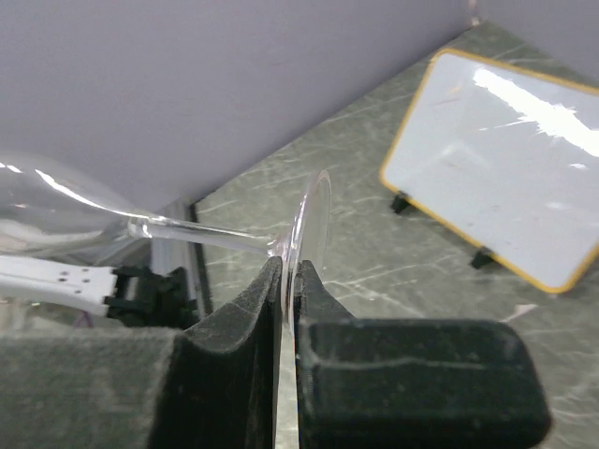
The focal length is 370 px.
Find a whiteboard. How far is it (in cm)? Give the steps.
Pixel: (493, 153)
Edge pixels: (473, 243), (551, 77)
Span in pixels = √((551 − 473)² + (243 − 77)²) = 183 px
Physical span ≈ 21.1 cm
Distance from the camera = focal length × physical span / span in pixels = 370 × 21.1 / 183 = 42.7 cm
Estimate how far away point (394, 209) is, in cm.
55.7
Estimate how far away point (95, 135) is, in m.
0.669
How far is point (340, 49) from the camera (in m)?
0.703
